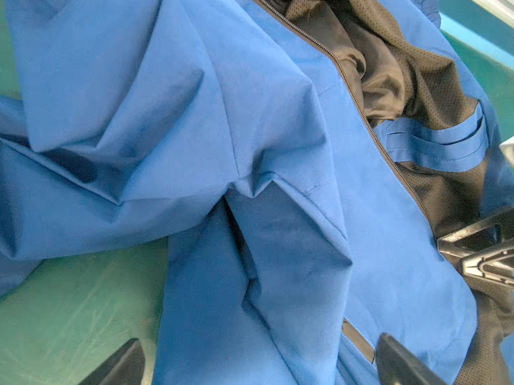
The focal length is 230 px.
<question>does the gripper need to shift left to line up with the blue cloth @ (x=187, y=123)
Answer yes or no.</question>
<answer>Yes</answer>
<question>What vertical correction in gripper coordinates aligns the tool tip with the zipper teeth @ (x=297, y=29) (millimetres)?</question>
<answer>130 millimetres up</answer>
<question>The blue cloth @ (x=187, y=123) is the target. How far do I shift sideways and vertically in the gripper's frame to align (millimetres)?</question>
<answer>29 millimetres left and 75 millimetres up</answer>
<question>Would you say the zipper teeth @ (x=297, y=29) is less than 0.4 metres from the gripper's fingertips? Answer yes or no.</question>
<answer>Yes</answer>
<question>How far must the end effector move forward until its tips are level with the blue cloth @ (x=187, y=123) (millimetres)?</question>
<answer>46 millimetres</answer>
